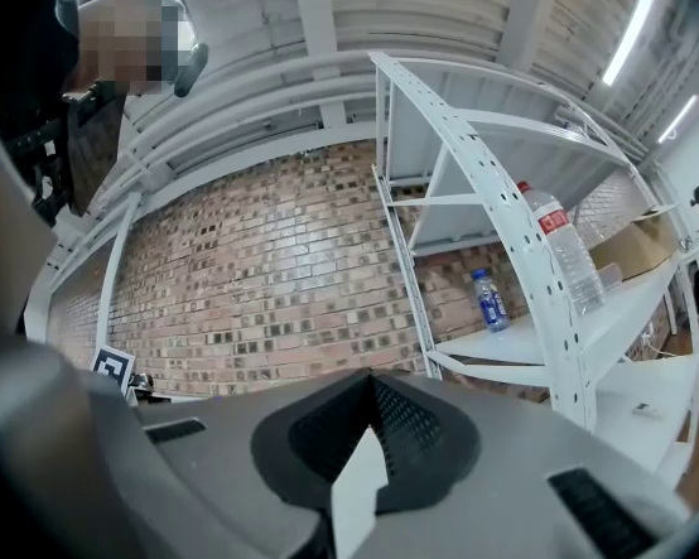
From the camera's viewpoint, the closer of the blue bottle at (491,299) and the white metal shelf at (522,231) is the white metal shelf.
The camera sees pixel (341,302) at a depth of 821 millimeters.
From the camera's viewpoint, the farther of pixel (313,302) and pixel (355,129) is pixel (355,129).
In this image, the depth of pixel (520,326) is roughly 429 millimeters.
